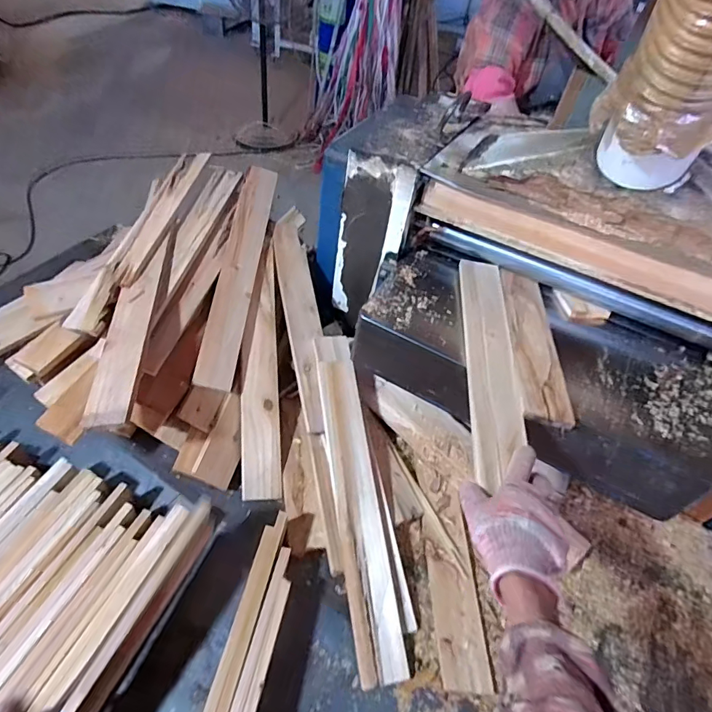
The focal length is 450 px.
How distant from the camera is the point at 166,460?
31.56 inches

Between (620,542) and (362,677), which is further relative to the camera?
(620,542)

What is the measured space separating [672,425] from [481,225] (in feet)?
1.295

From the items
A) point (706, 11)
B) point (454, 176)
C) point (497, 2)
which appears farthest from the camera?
point (497, 2)

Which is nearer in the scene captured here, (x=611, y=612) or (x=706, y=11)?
(x=706, y=11)

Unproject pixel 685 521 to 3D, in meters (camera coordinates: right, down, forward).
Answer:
(0.571, 0.286, 0.854)

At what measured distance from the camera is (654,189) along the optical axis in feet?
2.050

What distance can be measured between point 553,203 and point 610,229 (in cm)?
8.6

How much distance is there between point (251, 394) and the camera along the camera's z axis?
80.6 centimetres

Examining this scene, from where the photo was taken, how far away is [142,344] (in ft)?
2.215

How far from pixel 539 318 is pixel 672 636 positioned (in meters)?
0.513

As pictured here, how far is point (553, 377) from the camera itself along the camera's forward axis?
67.8 centimetres

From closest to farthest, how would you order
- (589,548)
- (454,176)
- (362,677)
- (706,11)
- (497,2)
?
(706,11), (362,677), (454,176), (589,548), (497,2)

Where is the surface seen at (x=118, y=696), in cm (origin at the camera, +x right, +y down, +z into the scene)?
(-31.9, 45.3, 59.1)

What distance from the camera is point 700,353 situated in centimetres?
77.3

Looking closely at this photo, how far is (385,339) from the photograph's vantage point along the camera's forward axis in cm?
75.5

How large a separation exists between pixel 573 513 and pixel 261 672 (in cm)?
58.6

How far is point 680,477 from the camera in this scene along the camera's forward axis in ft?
2.080

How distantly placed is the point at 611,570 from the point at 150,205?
1047mm

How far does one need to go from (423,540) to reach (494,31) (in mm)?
1132

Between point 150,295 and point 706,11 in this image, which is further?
point 150,295

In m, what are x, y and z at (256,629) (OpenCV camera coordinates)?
(-0.133, 0.358, 0.594)

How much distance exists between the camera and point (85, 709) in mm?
494
